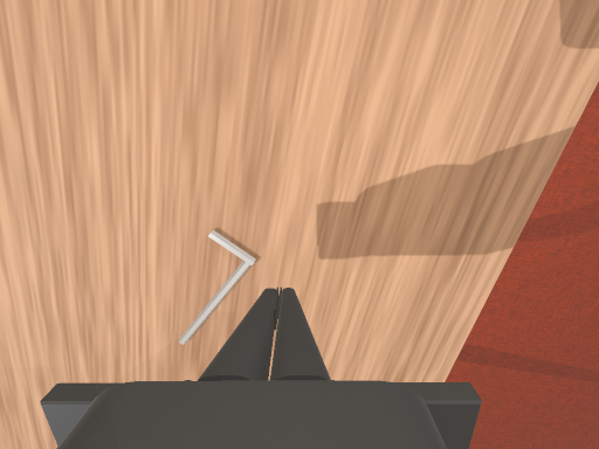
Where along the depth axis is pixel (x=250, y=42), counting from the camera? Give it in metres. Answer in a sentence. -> The distance from the camera to pixel (x=250, y=42) is 0.121m.
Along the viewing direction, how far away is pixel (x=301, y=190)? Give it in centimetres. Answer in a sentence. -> Pixel (x=301, y=190) sits 14.4cm from the camera.
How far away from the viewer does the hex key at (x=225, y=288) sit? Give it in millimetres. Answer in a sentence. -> Looking through the camera, the hex key at (x=225, y=288) is about 159mm away.
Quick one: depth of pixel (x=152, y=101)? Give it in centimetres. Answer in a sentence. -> The camera sees pixel (x=152, y=101) at a depth of 12.9cm.
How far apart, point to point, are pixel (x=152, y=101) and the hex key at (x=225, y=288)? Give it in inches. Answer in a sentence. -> The direct distance between pixel (x=152, y=101) and the hex key at (x=225, y=288) works out to 4.0in.
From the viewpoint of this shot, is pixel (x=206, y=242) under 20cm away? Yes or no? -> Yes
